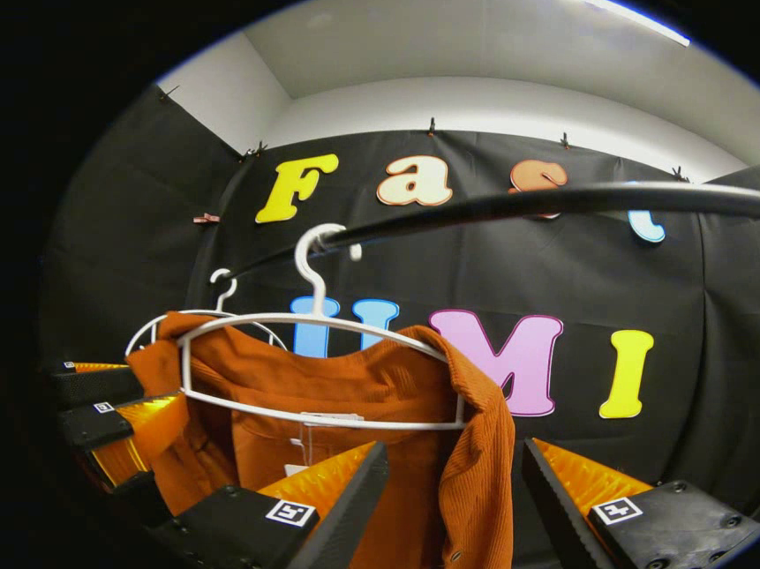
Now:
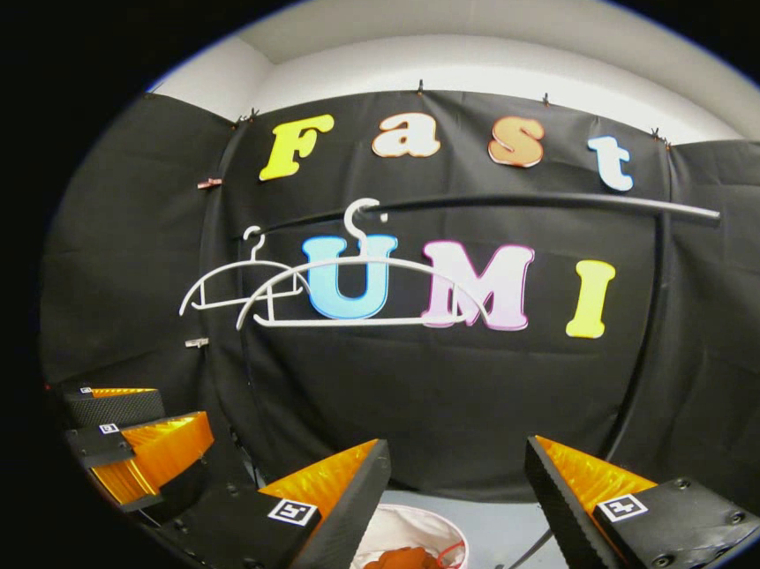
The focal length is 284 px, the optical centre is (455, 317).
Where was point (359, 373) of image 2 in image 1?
hidden
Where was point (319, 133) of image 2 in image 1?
[322, 174]
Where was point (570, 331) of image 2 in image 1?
[604, 412]
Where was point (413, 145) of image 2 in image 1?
[422, 193]
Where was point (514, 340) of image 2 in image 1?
[538, 427]
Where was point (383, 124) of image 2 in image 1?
[390, 167]
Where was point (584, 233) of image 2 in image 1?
[618, 298]
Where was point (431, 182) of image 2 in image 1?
[440, 235]
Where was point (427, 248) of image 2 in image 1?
[434, 318]
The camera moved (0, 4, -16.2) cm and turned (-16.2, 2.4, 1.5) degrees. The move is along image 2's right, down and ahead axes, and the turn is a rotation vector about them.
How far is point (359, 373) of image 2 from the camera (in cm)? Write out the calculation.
Match in image 1: hidden, so can't triangulate
Depth ~ 93.6 cm
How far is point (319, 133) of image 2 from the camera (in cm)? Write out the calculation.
Match in image 1: (322, 174)
Lens distortion: too large to triangulate
Depth ~ 74.9 cm
